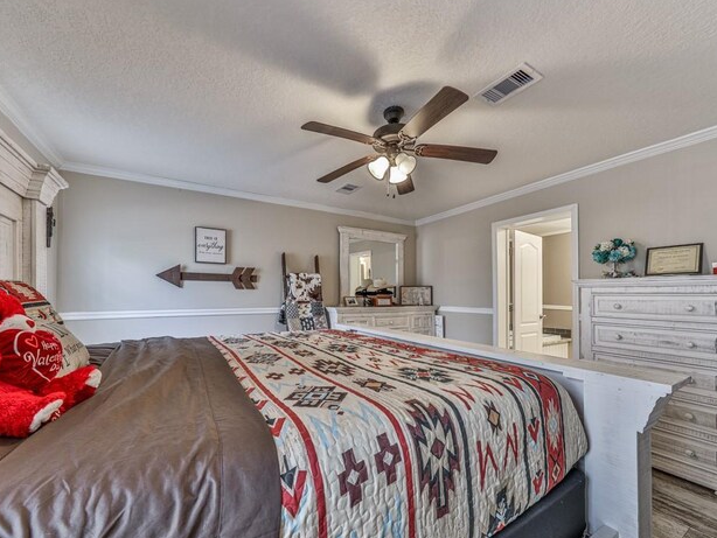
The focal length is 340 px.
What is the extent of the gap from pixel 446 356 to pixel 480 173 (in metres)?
2.26

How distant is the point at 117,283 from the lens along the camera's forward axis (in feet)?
10.9

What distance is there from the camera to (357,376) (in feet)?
4.27

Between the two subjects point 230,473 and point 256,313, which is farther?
point 256,313

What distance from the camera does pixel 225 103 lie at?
82.4 inches

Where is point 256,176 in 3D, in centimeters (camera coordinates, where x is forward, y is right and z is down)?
(344, -105, -94)

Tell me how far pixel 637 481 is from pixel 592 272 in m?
2.41

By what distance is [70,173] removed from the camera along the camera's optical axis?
3123mm

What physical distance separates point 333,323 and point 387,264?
4.52 ft

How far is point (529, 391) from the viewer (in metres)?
1.21

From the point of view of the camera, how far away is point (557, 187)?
136 inches

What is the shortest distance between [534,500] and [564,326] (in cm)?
515

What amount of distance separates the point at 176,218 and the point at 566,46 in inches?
142

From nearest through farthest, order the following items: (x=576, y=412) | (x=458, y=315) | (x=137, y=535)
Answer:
(x=137, y=535)
(x=576, y=412)
(x=458, y=315)

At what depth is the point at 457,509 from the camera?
0.93 m

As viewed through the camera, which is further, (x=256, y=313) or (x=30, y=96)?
(x=256, y=313)

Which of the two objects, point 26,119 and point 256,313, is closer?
point 26,119

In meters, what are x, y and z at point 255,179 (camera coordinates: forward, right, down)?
(3.51, -1.08, -0.94)

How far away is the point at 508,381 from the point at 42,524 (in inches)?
49.9

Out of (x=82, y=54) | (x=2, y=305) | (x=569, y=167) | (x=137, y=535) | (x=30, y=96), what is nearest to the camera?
(x=137, y=535)

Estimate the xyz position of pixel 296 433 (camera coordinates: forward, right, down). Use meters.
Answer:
(0.81, -0.15, 0.39)

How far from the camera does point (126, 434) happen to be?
30.1 inches

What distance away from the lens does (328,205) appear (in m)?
4.56
